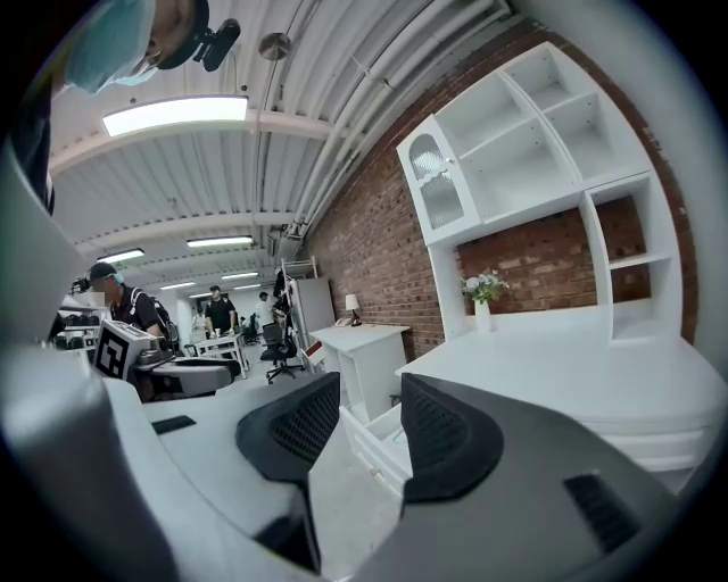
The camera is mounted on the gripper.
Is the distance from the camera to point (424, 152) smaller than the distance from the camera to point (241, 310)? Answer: yes
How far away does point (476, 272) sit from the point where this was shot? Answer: 0.94 metres
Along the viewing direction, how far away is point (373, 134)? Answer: 1.33 metres
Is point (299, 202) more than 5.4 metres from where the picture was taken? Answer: no
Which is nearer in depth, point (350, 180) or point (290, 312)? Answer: point (350, 180)
